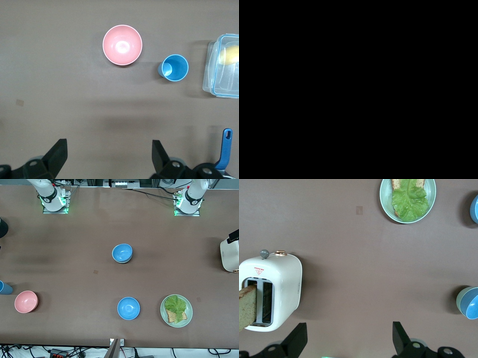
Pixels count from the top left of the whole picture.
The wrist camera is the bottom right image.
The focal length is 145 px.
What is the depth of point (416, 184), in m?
0.48
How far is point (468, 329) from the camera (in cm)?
65.0
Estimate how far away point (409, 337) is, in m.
0.65
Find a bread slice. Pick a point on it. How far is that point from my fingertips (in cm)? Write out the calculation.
Where the fingertips would meet: at (350, 324), depth ≈ 16.4 cm
Bread slice: at (247, 305), depth ≈ 38.9 cm
Ahead = object depth − fingertip depth = 38.9 − 16.4 = 22.5 cm
Right of the fingertips ≈ -29.3 cm
Down from the fingertips ≈ 3.5 cm
Total distance = √(ahead² + right² + down²) = √(22.5² + (-29.3)² + 3.5²) = 37.1 cm
